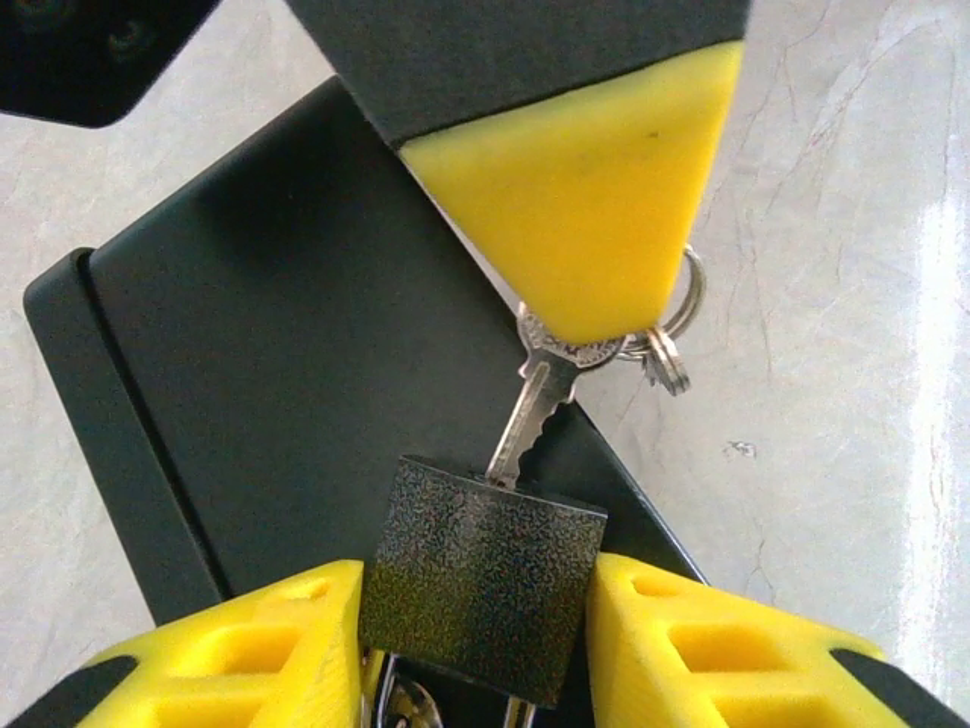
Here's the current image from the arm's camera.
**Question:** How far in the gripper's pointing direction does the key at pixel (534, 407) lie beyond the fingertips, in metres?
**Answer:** About 0.016 metres.

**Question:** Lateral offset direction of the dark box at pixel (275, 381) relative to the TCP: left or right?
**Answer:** From what I can see, left.

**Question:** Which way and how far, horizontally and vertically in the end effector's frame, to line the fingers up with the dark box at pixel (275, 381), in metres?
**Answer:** The gripper should go 0.039 metres left and 0.020 metres up.

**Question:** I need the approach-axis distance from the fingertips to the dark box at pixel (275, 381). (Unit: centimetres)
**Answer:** Still 3.2 centimetres.

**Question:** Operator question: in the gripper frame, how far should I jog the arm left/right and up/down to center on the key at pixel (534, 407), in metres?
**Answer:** The in-plane displacement from the gripper axis to the key at pixel (534, 407) amounts to 0.009 metres right and 0.024 metres up.

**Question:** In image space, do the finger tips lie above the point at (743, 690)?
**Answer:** Yes.

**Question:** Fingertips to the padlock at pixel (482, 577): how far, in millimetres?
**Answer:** roughly 12 millimetres

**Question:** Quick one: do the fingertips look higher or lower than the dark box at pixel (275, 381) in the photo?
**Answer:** The fingertips are lower in the photo.

